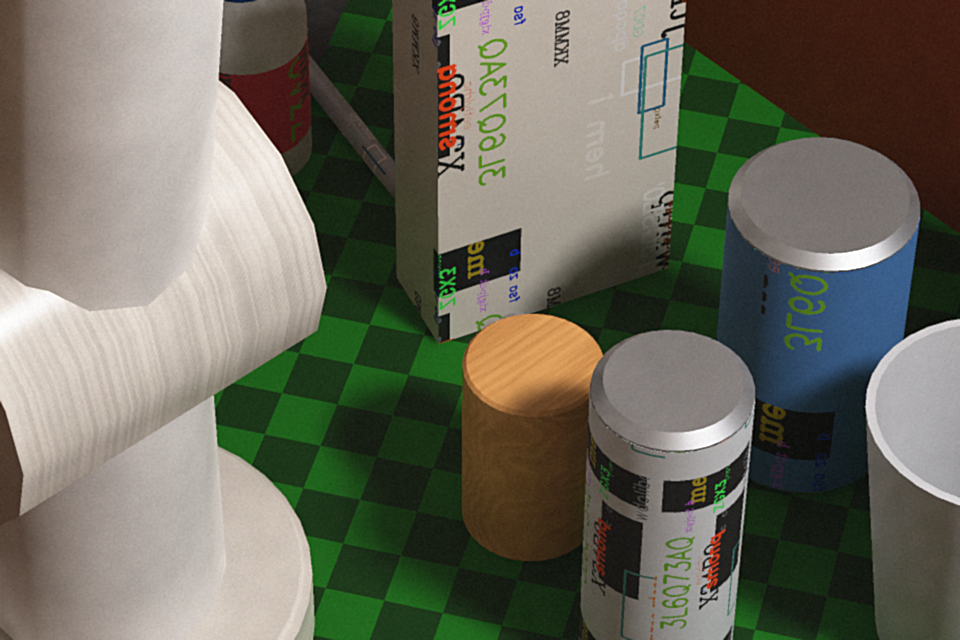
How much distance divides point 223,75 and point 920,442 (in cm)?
31.5

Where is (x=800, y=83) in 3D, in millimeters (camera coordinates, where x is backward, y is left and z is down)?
(-1347, -128, -95)

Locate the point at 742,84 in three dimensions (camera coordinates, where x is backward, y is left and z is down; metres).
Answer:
(-1.376, -0.107, -0.096)

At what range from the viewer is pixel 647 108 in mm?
1234

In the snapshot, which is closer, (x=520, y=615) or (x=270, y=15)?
(x=520, y=615)

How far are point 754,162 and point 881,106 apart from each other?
0.536 ft

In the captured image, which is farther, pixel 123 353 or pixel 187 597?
pixel 187 597

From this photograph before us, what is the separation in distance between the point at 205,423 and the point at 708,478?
162 mm

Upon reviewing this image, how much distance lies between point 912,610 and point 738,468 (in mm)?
94

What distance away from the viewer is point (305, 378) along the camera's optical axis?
126.0 cm

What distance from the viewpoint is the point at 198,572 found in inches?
43.92

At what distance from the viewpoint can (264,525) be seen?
3.815ft

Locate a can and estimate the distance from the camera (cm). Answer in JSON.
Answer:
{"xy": [815, 301], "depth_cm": 114.5}

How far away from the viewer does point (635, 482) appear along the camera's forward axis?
1075 millimetres

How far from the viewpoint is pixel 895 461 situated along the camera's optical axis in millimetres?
1085

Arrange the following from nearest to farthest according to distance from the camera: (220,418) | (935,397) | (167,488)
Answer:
(167,488) < (935,397) < (220,418)

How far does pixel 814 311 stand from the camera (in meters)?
1.148

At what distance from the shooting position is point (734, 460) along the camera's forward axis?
3.533ft
